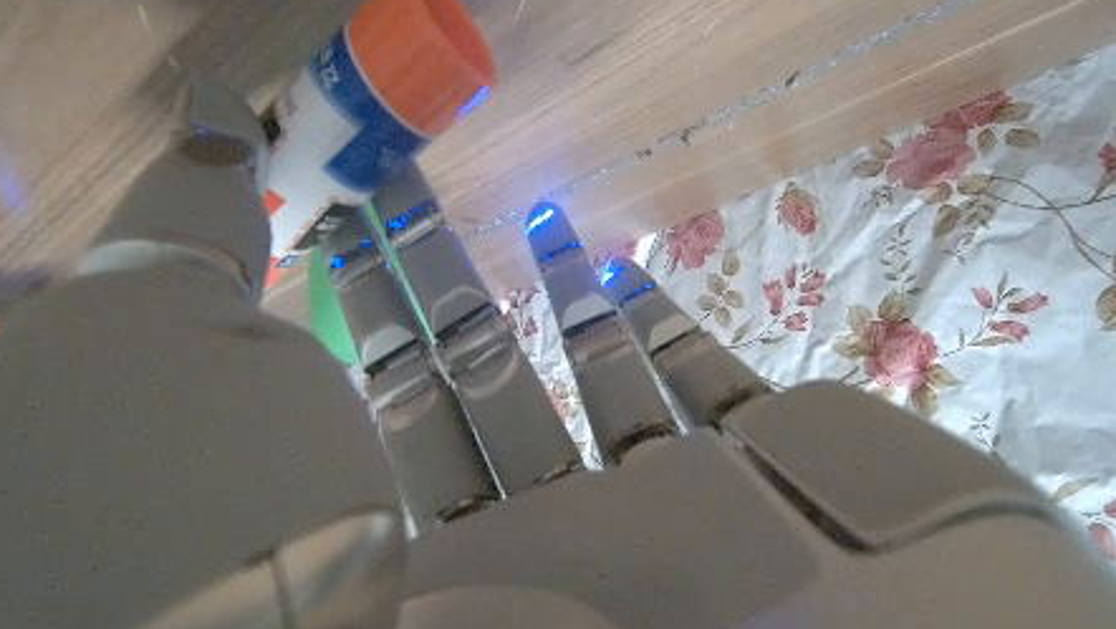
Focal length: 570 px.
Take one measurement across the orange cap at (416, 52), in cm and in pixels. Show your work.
True size ≈ 2.5 cm
Opposite edges: (376, 92), (464, 5)
Size in the image = sqrt((464 - 376)^2 + (92 - 5)^2) = 124 px
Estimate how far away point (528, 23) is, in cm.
17.9
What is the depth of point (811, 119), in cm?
37.5
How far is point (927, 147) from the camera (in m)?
0.478
